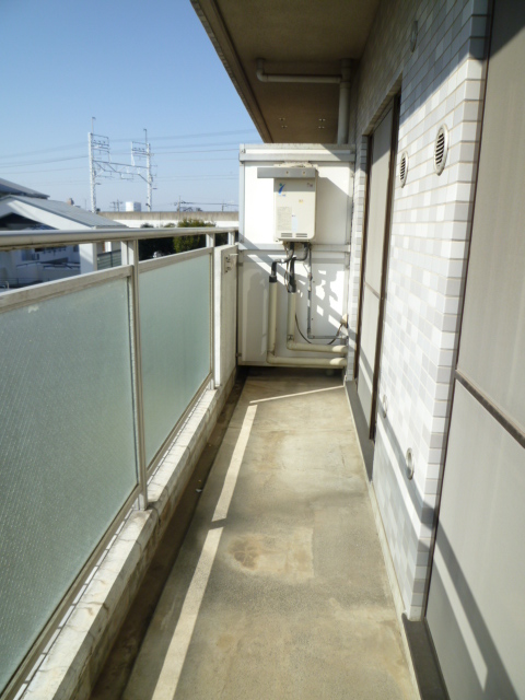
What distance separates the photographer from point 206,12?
3.88m

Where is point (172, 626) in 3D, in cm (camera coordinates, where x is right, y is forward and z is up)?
(-36, 203, -111)

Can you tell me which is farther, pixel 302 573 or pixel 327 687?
pixel 302 573

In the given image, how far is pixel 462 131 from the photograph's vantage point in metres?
1.55

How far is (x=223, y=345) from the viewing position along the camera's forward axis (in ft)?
14.8

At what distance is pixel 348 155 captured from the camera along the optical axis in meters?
4.94

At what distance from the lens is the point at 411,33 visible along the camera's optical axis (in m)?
2.31

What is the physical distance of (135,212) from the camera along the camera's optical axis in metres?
30.8

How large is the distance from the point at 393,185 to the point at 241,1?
196cm

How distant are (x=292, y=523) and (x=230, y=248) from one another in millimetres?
2728

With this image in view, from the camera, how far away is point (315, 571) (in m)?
2.38

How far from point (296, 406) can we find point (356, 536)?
2.05 metres

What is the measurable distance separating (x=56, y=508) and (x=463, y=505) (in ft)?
4.10

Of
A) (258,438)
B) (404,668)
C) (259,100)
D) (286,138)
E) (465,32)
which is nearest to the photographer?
(465,32)

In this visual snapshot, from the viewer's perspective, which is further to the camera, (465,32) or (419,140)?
(419,140)

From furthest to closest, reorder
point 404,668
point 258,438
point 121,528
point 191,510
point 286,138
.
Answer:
point 286,138 → point 258,438 → point 191,510 → point 121,528 → point 404,668

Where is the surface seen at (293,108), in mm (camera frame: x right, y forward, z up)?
(474, 7707, 3671)

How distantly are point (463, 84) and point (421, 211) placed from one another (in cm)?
52

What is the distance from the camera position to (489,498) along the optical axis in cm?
133

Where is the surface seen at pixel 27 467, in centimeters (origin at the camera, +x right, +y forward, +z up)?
(-65, 140, -32)

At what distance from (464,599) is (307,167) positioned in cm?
424

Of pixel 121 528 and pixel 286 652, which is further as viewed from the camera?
pixel 121 528

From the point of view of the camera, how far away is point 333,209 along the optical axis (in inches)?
201
